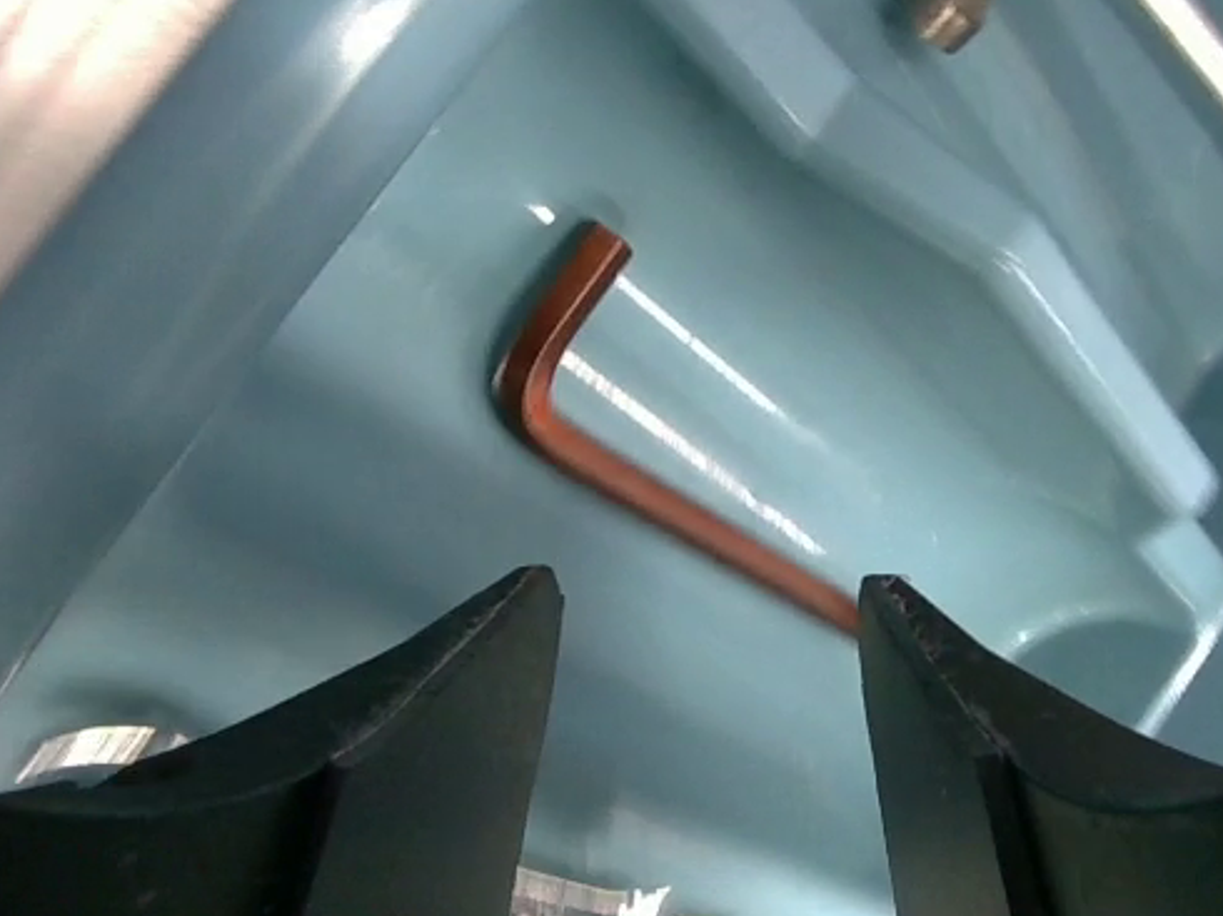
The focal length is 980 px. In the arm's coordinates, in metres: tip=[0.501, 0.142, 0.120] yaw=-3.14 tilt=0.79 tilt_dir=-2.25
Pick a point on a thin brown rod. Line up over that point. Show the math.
Thin brown rod: pixel (525, 378)
Spot straight below the gripper: (541, 474)
Error right in the picture ≈ -0.006 m
Error up in the picture ≈ 0.023 m
Picture right, in the arm's axes = (cos(yaw), sin(yaw)) = (cos(-3.14), sin(-3.14)) = (-1.000, -0.002)
Picture up, in the arm's axes = (-sin(yaw), cos(yaw)) = (0.002, -1.000)
Move = error right * picture right + error up * picture up = -0.006 * (-1.000, -0.002) + 0.023 * (0.002, -1.000) = (0.006, -0.023) m
Target = tip + move = (0.501, 0.142) + (0.006, -0.023) = (0.507, 0.119) m
Length of the move = sqrt(0.006^2 + (-0.023)^2) = 0.024 m
Already lined up (within 0.02 m)? 0.024 >= 0.02, so no
